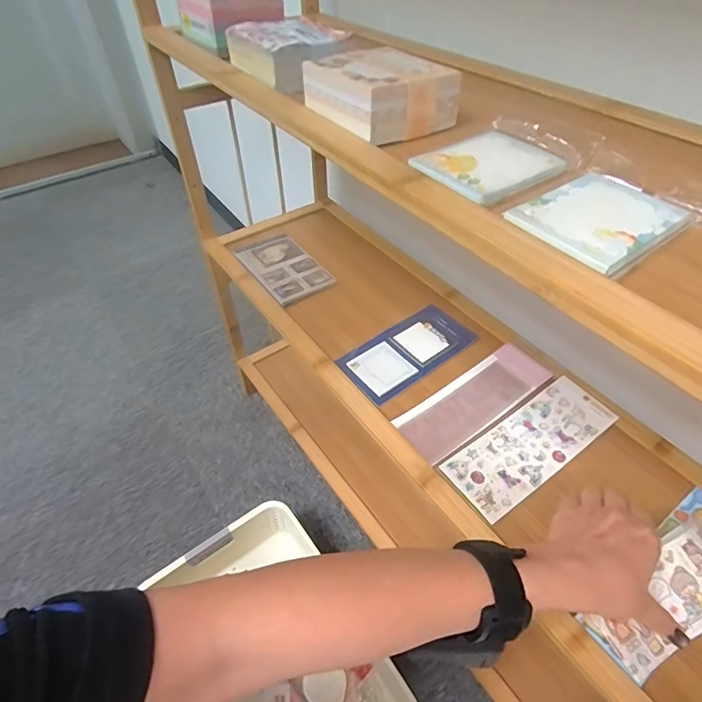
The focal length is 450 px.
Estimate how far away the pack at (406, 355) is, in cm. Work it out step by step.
Edges: (355, 385), (454, 319)
Physical size ≈ 14.3 cm
Size in pixels = √((454 − 355)² + (385 − 319)²) = 119 px
Depth = focal length × physical size ÷ size in pixels = 450 × 14.3 ÷ 119 = 54.1 cm
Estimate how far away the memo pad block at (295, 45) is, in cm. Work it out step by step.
Edges: (229, 59), (355, 45)
Physical size ≈ 10.9 cm
Size in pixels = √((355 − 229)² + (59 − 45)²) = 127 px
Depth = focal length × physical size ÷ size in pixels = 450 × 10.9 ÷ 127 = 38.6 cm
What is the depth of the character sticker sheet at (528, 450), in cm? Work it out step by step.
Edges: (464, 497), (591, 395)
Physical size ≈ 16.4 cm
Size in pixels = √((591 − 464)² + (497 − 395)²) = 163 px
Depth = focal length × physical size ÷ size in pixels = 450 × 16.4 ÷ 163 = 45.3 cm
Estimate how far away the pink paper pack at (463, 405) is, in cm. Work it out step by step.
Edges: (411, 446), (529, 357)
Physical size ≈ 16.1 cm
Size in pixels = √((529 − 411)² + (446 − 357)²) = 148 px
Depth = focal length × physical size ÷ size in pixels = 450 × 16.1 ÷ 148 = 49.0 cm
